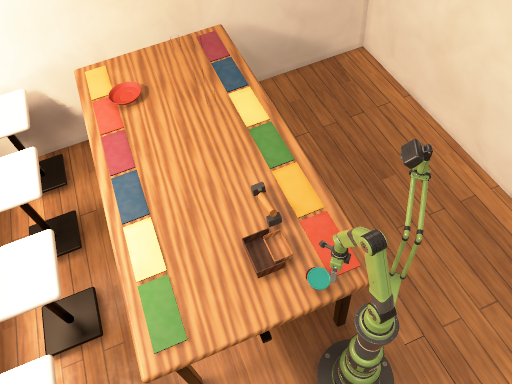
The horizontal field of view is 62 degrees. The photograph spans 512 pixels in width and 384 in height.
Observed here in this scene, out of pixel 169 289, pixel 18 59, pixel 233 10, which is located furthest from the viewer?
pixel 233 10

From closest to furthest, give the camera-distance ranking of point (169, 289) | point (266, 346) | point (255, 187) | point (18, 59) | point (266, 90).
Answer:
point (169, 289) < point (255, 187) < point (266, 346) < point (18, 59) < point (266, 90)

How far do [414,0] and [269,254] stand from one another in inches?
94.44

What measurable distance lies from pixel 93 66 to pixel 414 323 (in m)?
2.77

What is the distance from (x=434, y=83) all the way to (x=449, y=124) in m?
0.34

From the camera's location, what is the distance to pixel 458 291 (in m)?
2.64

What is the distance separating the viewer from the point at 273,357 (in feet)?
8.25

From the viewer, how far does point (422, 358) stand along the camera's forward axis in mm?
2434

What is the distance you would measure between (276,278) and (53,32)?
7.787 feet

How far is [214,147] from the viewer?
2.48 metres

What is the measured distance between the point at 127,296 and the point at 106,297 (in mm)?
984

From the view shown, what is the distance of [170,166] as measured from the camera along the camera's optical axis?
242.6 centimetres

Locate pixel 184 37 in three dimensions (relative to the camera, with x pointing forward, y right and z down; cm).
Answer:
(316.8, -53.4, -115.4)

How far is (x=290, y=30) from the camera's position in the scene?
3.71 meters

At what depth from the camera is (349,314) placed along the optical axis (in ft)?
8.61

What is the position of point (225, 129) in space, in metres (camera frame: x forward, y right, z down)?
(2.559, -0.184, -0.377)

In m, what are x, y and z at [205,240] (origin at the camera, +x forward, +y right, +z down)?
(2.115, -0.252, 0.242)

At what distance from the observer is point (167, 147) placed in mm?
2517

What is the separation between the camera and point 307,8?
3612 mm

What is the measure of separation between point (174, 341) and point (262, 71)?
277.8cm

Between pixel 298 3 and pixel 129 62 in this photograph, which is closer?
pixel 129 62

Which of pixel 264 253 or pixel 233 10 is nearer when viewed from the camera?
pixel 264 253

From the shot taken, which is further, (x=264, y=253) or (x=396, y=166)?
(x=396, y=166)
